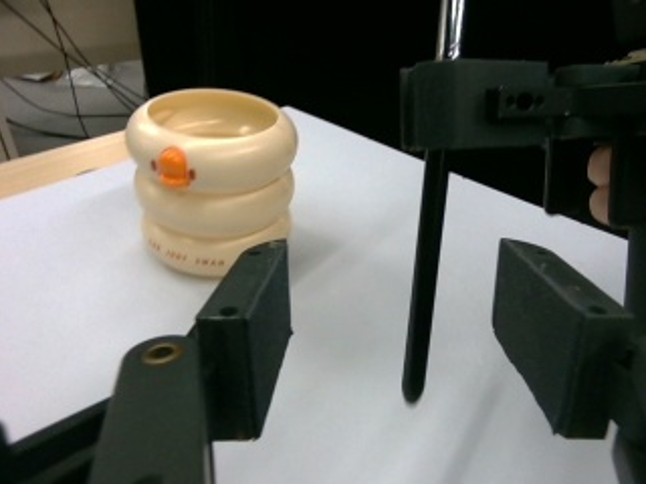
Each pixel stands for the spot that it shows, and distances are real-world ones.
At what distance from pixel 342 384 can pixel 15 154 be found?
5.853 feet

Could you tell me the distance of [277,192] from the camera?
0.934 ft

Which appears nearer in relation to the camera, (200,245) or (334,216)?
(200,245)

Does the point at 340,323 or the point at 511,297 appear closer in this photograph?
the point at 511,297

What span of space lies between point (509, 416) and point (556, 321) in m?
0.194

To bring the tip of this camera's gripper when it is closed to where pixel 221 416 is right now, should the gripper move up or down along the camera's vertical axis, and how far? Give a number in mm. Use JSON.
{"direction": "down", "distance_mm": 22}

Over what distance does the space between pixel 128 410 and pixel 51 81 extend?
2.695 m

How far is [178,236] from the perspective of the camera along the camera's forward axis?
28.3 centimetres

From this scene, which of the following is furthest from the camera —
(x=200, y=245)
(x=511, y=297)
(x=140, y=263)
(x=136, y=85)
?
(x=136, y=85)

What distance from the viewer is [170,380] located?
0.063 m

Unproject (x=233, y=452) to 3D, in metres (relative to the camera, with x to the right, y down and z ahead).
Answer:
(-0.042, 0.101, 0.212)

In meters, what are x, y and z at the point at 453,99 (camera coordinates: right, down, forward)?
(0.035, -0.038, 0.113)

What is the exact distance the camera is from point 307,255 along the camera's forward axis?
334 millimetres

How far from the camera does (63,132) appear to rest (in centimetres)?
192.6

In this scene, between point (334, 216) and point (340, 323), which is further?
point (334, 216)

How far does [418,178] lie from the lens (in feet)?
1.482

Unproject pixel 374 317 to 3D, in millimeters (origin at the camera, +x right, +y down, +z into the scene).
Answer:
(34, 50, 289)

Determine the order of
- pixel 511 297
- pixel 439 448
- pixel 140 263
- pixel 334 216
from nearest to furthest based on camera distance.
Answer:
pixel 511 297
pixel 439 448
pixel 140 263
pixel 334 216

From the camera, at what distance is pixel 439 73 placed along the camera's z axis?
11.3 centimetres

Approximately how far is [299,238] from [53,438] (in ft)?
0.944

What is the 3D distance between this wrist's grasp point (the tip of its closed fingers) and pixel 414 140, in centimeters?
3.9

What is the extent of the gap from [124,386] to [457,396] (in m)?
0.223

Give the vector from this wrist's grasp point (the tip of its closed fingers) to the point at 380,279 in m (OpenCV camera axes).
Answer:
(0.023, 0.020, 0.207)

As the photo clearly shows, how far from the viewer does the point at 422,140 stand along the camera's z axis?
0.399ft

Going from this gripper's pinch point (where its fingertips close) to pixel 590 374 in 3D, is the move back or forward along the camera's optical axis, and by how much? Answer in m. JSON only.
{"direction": "back", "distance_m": 0.043}

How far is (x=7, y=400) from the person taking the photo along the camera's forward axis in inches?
8.80

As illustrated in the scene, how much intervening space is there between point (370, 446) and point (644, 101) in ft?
0.619
